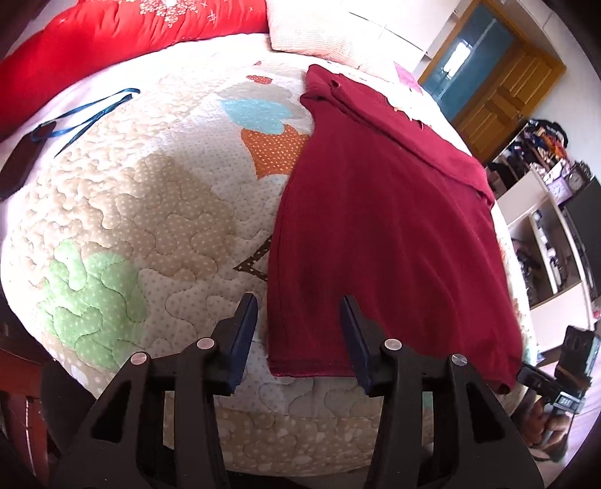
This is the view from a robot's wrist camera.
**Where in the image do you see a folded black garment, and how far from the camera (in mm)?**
This photo doesn't show any folded black garment.

**i need the depth for the quilted bed near <132, 226>**
The photo places the quilted bed near <132, 226> at a depth of 126 mm.

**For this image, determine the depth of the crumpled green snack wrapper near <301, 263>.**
This image doesn't seem to have a crumpled green snack wrapper in it.

**Work out how far point <424, 340> is from the camera's viewpoint.**
As far as I can tell, point <424, 340> is 160 mm from the camera.

**The dark red garment near <383, 226> is less than 100 mm from camera, true? Return a boolean.**
False

